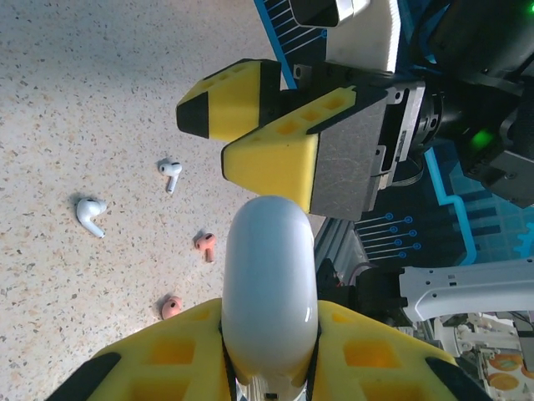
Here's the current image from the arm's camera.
Q1. Where along the depth axis is the case, counting from the camera?
a: 4.5cm
b: 12.7cm
c: 9.0cm
d: 6.4cm
A1. d

Q2. Can you estimate how wide the case actually is in centimeters?
A2. 2.0cm.

Q3. I need the length of the case.
a: 3.9cm
b: 7.7cm
A3. a

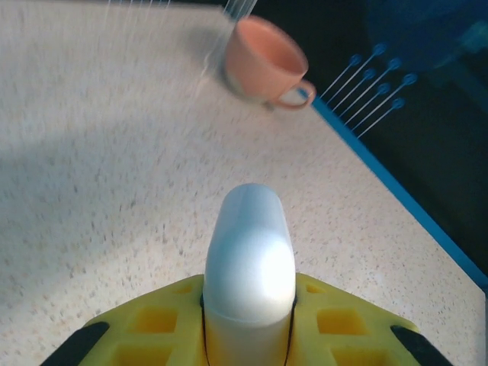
Q4. Where along the depth axis is the pink cup, counting from the camera?
a: 63.0cm
b: 37.7cm
c: 105.4cm
A4. b

Q5. Can you estimate how wide the pink cup actually is?
a: 11.9cm
b: 3.2cm
c: 6.2cm
A5. a

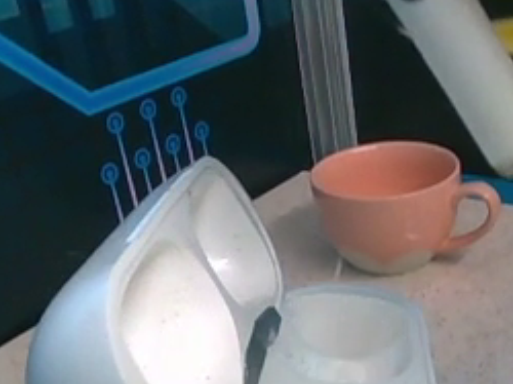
Q6. Where along the depth axis is the salmon ceramic cup, counting from the camera?
a: 143.1cm
b: 225.8cm
c: 90.7cm
d: 57.5cm
A6. d

Q7. Can you estimate how wide the salmon ceramic cup actually is?
a: 11.2cm
b: 4.0cm
c: 6.7cm
d: 18.6cm
A7. a

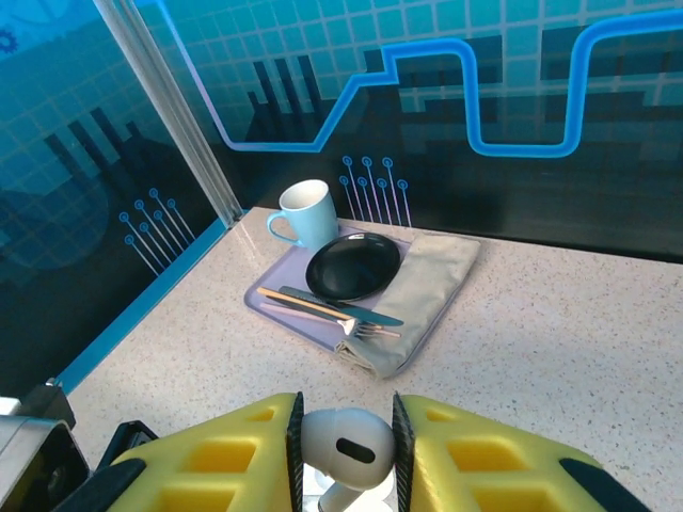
Q8. Where along the depth axis is the grey cloth, counting from the camera?
a: 104.7cm
b: 31.5cm
c: 57.5cm
A8. c

Q9. Can you estimate how wide the black plate actually is?
a: 27.6cm
b: 8.3cm
c: 15.1cm
A9. c

